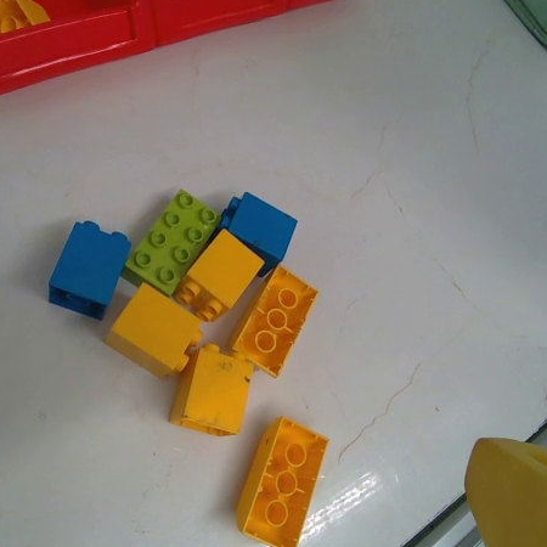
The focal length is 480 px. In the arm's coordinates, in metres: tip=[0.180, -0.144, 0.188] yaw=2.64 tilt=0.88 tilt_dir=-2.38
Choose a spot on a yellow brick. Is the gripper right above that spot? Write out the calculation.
Yellow brick: pixel (223, 272)
Spot straight below the gripper: (113, 472)
Offset right in the picture ≈ 0.050 m
Offset up in the picture ≈ 0.105 m
Picture right, in the arm's axes = (cos(yaw), sin(yaw)) = (cos(2.64), sin(2.64)) = (-0.877, 0.481)
Picture up, in the arm's axes = (-sin(yaw), cos(yaw)) = (-0.481, -0.877)
Move = offset right · picture right + offset up · picture up = 0.050 · (-0.877, 0.481) + 0.105 · (-0.481, -0.877) = (-0.094, -0.068) m
New position = tip + move = (0.180, -0.144) + (-0.094, -0.068) = (0.086, -0.212) m
Distance to move = √((-0.094)² + (-0.068)²) = 0.116 m
Lined up (within 0.02 m)? 0.116 ≥ 0.02, so no
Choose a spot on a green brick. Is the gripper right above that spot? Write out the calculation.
Green brick: pixel (174, 242)
Spot straight below the gripper: (113, 472)
Offset right in the picture ≈ 0.023 m
Offset up in the picture ≈ 0.126 m
Picture right, in the arm's axes = (cos(yaw), sin(yaw)) = (cos(2.64), sin(2.64)) = (-0.877, 0.481)
Picture up, in the arm's axes = (-sin(yaw), cos(yaw)) = (-0.481, -0.877)
Move = offset right · picture right + offset up · picture up = 0.023 · (-0.877, 0.481) + 0.126 · (-0.481, -0.877) = (-0.081, -0.099) m
New position = tip + move = (0.180, -0.144) + (-0.081, -0.099) = (0.099, -0.243) m
Distance to move = √((-0.081)² + (-0.099)²) = 0.128 m
Lined up (within 0.02 m)? 0.128 ≥ 0.02, so no
